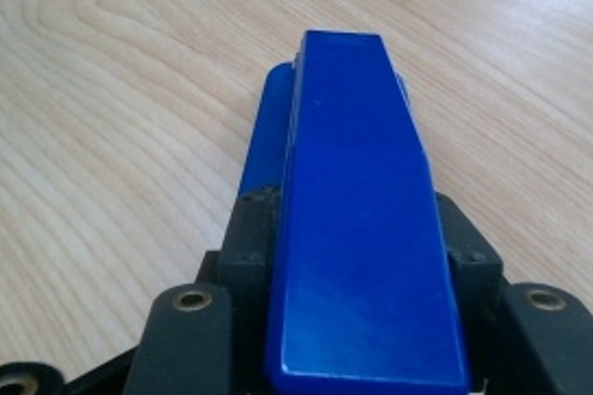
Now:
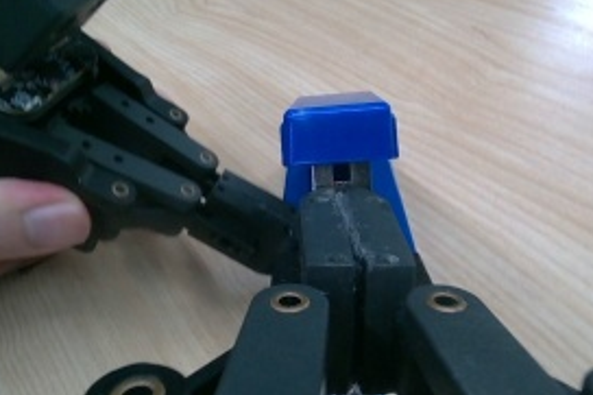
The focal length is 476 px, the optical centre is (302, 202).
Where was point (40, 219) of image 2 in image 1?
out of view
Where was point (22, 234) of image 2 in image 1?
out of view
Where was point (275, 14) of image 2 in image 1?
[237, 47]
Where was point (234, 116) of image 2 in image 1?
out of view
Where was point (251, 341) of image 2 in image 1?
on the gripper
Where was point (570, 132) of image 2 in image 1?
out of view
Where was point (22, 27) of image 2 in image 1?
out of view
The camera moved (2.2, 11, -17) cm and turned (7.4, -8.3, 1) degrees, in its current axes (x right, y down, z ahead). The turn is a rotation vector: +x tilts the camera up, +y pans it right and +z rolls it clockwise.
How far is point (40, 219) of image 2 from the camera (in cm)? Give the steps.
Match in image 1: out of view, so can't triangulate
Estimated depth ≈ 13.1 cm
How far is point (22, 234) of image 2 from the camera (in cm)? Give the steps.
Match in image 1: out of view, so can't triangulate
Estimated depth ≈ 13.2 cm
